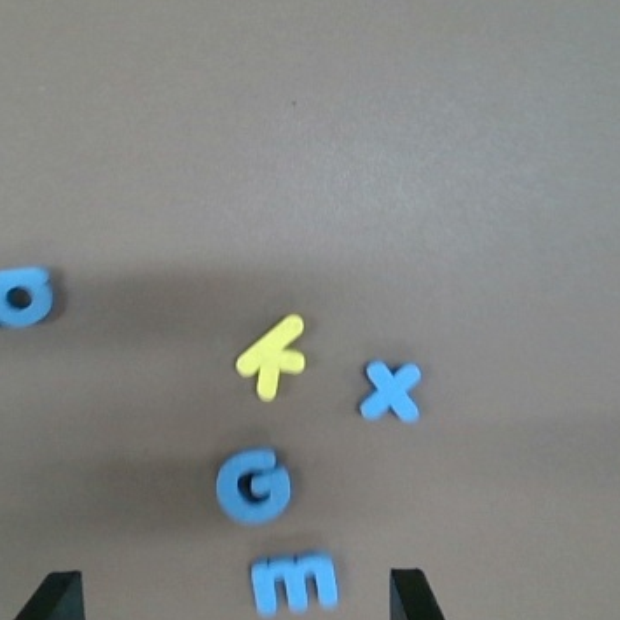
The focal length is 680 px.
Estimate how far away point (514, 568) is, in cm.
30.3
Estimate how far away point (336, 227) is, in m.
0.280
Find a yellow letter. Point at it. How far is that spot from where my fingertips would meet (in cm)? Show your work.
Where the fingertips would meet: pixel (235, 596), depth ≈ 16.4 cm
Yellow letter: pixel (271, 355), depth ≈ 28.2 cm
Ahead = object depth - fingertip depth = 28.2 - 16.4 = 11.8 cm
Right of the fingertips ≈ 0.7 cm
Down from the fingertips ≈ -5.8 cm
Distance = sqrt(ahead^2 + right^2 + down^2) = sqrt(11.8^2 + 0.7^2 + (-5.8)^2) = 13.2 cm
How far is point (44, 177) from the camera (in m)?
0.277
